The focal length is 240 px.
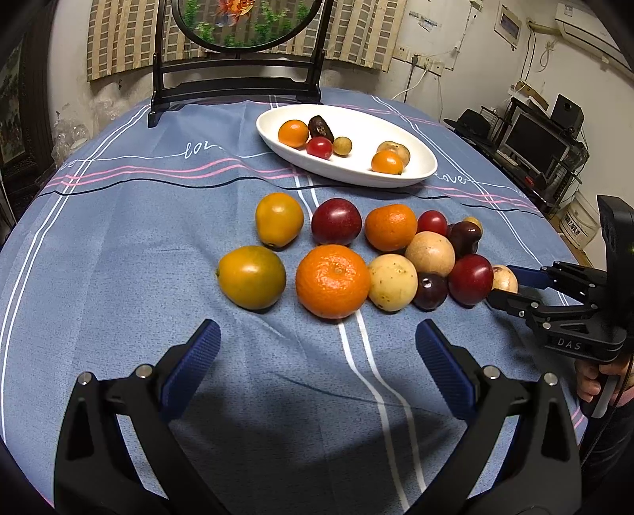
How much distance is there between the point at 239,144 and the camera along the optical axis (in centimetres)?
29.1

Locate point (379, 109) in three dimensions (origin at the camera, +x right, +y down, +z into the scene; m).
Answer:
(0.158, -0.359, 0.526)

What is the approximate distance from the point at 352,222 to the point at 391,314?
7.3 centimetres

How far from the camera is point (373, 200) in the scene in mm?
250

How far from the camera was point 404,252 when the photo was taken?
203mm

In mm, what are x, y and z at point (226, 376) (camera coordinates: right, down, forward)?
(-49, 68, 113)

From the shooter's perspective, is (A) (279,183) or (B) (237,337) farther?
(A) (279,183)

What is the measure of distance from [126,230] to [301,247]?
0.157m

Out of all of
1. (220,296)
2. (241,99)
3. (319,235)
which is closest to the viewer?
(220,296)

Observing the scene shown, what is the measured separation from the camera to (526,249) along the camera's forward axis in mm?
259

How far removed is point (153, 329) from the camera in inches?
4.75

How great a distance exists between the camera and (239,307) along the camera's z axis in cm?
14.1

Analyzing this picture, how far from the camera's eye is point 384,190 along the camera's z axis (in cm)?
26.8

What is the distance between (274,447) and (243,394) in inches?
1.32

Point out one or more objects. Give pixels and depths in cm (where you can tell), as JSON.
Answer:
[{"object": "black-framed round embroidered screen", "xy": [237, 23]}, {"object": "large orange mandarin", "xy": [333, 280], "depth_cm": 13.4}]

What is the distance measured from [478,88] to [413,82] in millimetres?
514

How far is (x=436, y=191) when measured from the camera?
29.3cm

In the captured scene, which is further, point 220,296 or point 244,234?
point 244,234
